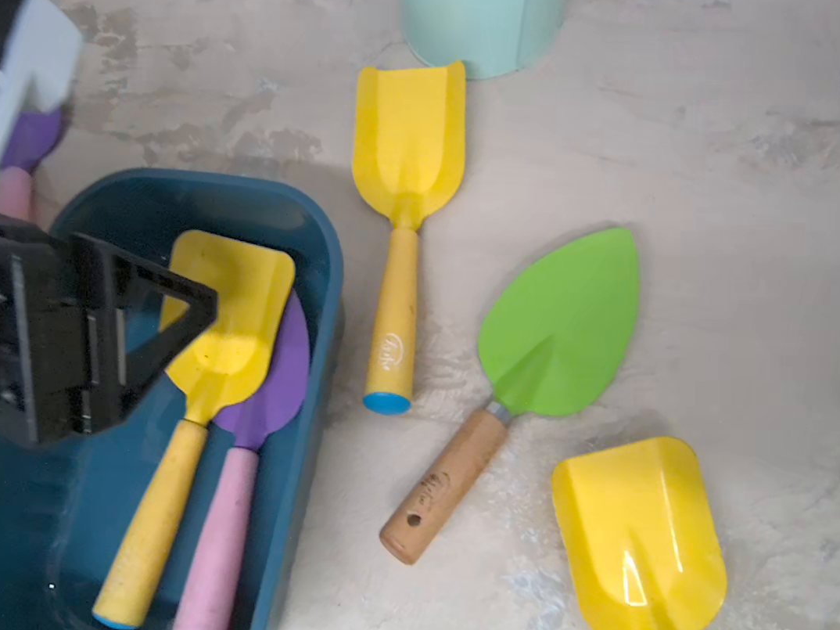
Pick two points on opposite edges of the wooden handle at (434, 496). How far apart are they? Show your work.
True size ≈ 8.4 cm
Opposite edges: (392, 553), (496, 417)
Size in pixels = √((496 - 392)² + (553 - 417)²) = 171 px
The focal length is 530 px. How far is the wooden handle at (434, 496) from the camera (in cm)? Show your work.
Distance = focal length × true size / size in pixels = 530 × 8.4 / 171 = 26.0 cm
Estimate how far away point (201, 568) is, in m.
0.256
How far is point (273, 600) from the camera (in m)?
0.230
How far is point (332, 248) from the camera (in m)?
0.257
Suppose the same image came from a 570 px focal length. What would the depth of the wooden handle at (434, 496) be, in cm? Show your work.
Distance = focal length × true size / size in pixels = 570 × 8.4 / 171 = 28.0 cm
